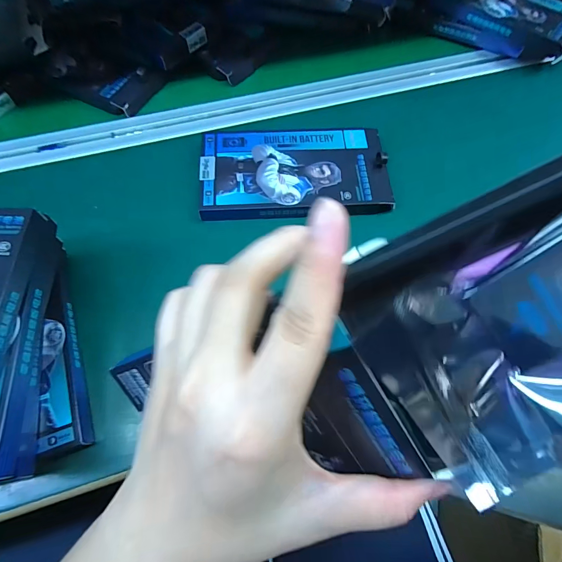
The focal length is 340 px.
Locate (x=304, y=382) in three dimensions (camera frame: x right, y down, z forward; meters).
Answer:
(0.008, 0.034, 0.113)

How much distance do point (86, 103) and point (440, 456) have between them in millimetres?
461

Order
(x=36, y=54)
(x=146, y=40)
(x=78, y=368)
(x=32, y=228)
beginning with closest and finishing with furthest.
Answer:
(x=32, y=228) → (x=78, y=368) → (x=36, y=54) → (x=146, y=40)

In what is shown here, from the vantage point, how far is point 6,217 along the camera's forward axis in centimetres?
21.8

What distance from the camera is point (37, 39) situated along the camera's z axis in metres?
0.35

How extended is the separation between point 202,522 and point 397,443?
0.263 feet

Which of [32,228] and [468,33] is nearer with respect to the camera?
[32,228]

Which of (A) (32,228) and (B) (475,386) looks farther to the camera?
(A) (32,228)

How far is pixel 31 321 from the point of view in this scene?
21.5 cm

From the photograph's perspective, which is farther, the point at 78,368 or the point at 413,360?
the point at 78,368

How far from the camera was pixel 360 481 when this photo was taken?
13.9 cm

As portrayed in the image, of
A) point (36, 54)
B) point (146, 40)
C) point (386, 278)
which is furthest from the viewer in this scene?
point (146, 40)

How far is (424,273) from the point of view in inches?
4.66

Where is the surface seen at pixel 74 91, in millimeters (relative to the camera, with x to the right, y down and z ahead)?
(-230, -211, 377)

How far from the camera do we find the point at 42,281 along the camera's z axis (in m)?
0.23

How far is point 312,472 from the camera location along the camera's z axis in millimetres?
130

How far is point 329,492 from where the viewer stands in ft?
0.44

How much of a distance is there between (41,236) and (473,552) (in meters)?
0.82

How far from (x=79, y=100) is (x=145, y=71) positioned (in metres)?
0.08

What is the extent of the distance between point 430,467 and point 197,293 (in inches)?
4.63

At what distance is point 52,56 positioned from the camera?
1.204 feet

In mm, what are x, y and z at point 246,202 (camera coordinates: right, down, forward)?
(-32, -72, 310)

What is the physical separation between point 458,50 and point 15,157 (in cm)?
53.8
